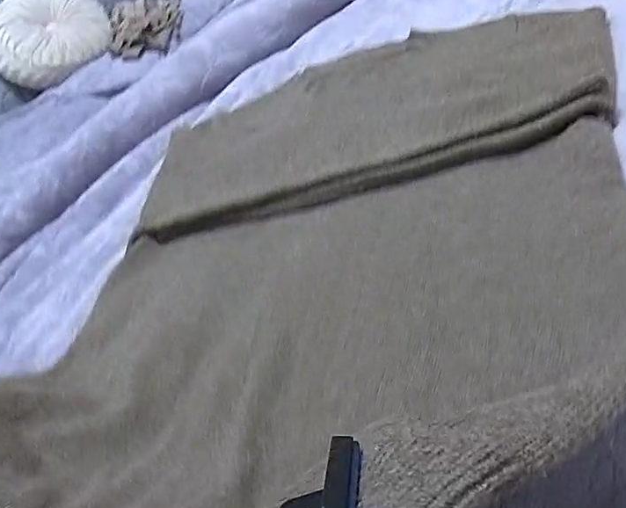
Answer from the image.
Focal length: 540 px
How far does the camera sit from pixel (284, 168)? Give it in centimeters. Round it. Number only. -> 44
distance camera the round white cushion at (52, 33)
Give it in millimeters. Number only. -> 1262
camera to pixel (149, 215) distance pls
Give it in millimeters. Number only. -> 489
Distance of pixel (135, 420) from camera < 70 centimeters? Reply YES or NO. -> YES.
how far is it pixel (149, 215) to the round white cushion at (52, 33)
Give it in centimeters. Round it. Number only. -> 111
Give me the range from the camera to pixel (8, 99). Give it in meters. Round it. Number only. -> 1.24
